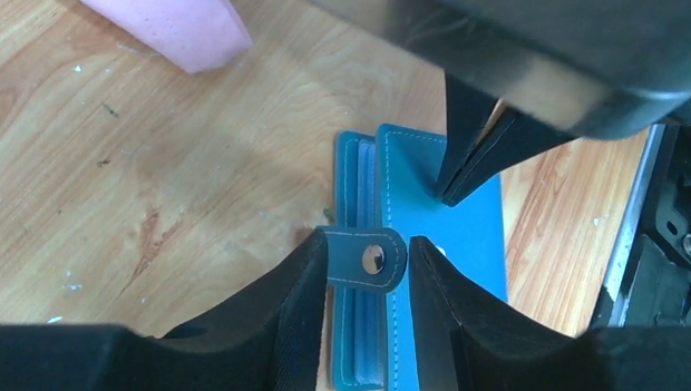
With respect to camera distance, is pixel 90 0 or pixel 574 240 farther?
pixel 574 240

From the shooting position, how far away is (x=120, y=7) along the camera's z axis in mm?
165

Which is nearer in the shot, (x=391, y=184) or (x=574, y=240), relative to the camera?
(x=391, y=184)

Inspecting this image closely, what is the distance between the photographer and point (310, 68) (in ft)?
0.674

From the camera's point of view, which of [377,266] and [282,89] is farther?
[282,89]

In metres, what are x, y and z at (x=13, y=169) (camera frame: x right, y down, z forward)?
(-0.103, -0.008, 0.154)

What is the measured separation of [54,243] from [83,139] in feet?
0.114

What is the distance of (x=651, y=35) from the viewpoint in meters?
0.030

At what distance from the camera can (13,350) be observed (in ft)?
0.112

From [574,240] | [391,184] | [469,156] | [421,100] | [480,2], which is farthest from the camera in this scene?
[574,240]

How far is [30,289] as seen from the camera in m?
0.151

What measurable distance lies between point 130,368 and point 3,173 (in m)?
0.151

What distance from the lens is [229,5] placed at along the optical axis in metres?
0.175

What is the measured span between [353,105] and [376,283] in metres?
0.088

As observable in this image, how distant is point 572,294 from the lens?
0.821 ft

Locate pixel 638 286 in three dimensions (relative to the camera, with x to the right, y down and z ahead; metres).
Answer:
(0.174, 0.054, 0.277)

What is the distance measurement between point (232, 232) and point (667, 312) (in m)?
0.265

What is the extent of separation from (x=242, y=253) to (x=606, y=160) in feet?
0.738

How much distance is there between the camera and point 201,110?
7.19 inches

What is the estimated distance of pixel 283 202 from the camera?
190 millimetres

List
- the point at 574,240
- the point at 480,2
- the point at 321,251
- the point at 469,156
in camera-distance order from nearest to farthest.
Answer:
1. the point at 480,2
2. the point at 321,251
3. the point at 469,156
4. the point at 574,240

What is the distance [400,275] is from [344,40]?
11.5 centimetres

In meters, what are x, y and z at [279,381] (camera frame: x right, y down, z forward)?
(-0.009, 0.025, 0.067)
